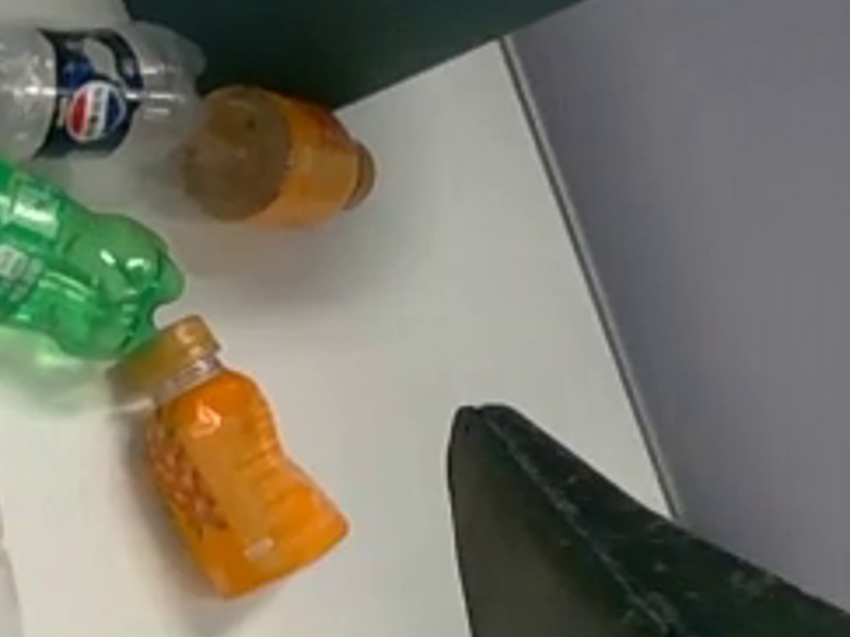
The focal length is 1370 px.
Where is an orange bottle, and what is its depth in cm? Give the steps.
Location: (253, 519)
Endpoints: (144, 349), (290, 572)
Apparent span = sqrt((290 - 144)**2 + (572 - 349)**2) = 267 px
Actual span ~ 11.0 cm
Depth = focal length * actual span / apparent span = 1370 * 11.0 / 267 = 56.4 cm
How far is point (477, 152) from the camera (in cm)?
85.9
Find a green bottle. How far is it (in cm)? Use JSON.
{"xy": [54, 267], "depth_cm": 52.5}
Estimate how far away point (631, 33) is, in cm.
92.5
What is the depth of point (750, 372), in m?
0.887
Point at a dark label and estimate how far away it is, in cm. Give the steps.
Location: (99, 68)
Endpoints: (90, 33), (90, 152)
Apparent span = 152 - 33 = 119 px
Actual span ~ 4.9 cm
Depth = focal length * actual span / apparent span = 1370 * 4.9 / 119 = 56.4 cm
